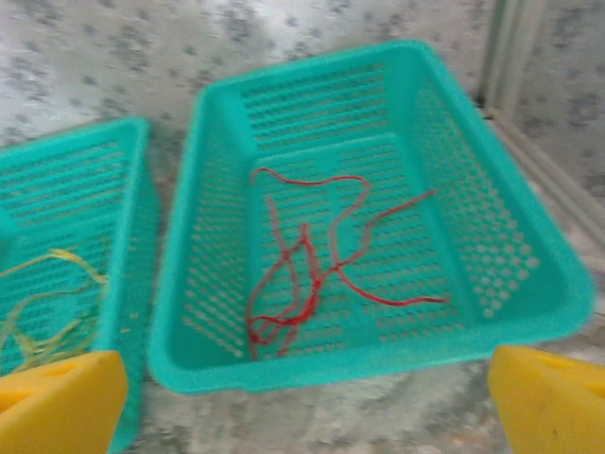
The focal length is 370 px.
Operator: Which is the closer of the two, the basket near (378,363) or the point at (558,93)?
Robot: basket near (378,363)
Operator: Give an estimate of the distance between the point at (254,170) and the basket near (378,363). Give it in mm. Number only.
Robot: 318
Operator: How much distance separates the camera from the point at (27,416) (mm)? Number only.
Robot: 64
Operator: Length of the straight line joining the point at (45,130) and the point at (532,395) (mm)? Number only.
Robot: 521
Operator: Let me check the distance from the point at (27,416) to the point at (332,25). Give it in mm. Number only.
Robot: 447
